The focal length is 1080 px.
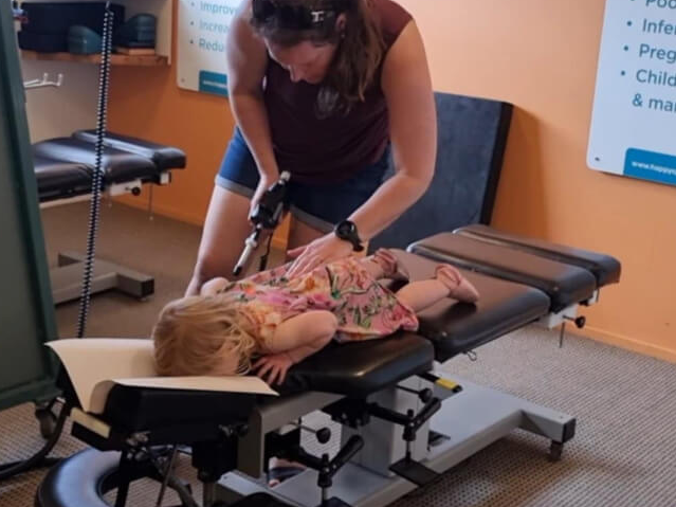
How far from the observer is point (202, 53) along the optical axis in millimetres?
4541

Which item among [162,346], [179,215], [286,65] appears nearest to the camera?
[162,346]

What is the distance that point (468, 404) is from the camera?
112 inches

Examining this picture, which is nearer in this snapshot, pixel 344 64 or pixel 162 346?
pixel 162 346

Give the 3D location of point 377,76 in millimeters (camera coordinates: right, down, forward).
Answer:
(84, -378, 2316)

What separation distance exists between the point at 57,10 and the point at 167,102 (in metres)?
0.61

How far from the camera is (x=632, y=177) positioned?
3488 millimetres

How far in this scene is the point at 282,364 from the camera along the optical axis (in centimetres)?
192

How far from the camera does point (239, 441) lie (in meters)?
1.89

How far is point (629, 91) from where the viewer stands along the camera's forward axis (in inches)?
135

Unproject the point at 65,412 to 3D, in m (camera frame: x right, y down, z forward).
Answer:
(-0.49, 0.28, 1.93)

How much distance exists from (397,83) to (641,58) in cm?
139

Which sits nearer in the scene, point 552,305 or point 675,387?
point 552,305

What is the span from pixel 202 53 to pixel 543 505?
8.73 ft

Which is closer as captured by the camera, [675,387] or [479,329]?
[479,329]

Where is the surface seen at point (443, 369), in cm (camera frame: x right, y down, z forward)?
(32, 35, 328)

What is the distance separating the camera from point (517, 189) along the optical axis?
3760 mm

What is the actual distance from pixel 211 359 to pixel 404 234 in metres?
2.15

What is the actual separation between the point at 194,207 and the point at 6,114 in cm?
232

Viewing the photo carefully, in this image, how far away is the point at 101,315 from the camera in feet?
11.8

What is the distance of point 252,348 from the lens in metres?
1.90

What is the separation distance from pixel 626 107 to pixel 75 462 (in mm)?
2203

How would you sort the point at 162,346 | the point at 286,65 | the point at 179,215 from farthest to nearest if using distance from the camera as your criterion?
the point at 179,215, the point at 286,65, the point at 162,346
